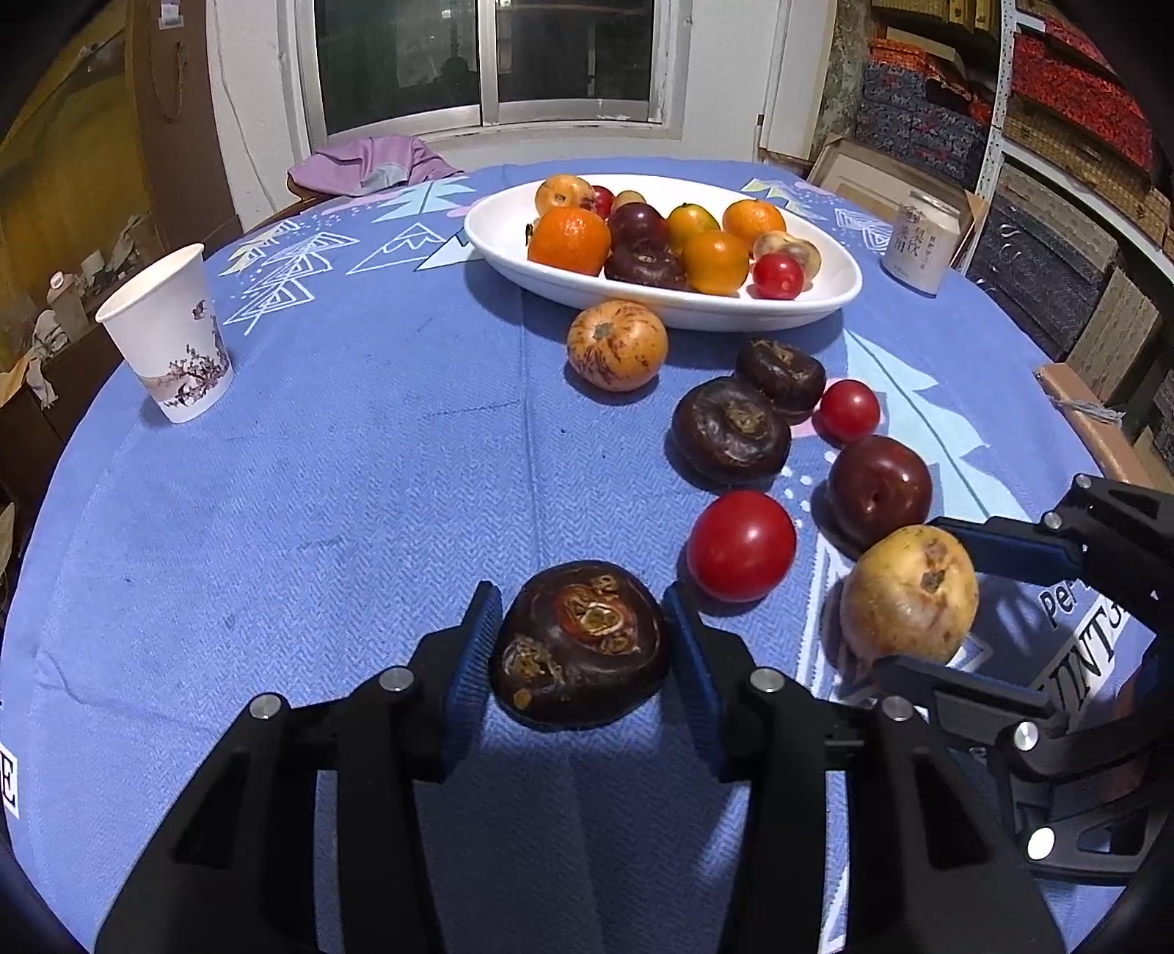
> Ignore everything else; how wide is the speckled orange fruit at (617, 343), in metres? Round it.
About 0.04 metres across.
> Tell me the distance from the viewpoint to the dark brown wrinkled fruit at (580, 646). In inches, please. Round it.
Estimated at 4 inches.
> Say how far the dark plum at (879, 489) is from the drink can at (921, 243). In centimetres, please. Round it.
33 centimetres or so.
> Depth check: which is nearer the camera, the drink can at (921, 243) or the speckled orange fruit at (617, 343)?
The speckled orange fruit is the nearer one.
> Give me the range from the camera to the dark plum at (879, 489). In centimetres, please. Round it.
12 centimetres.
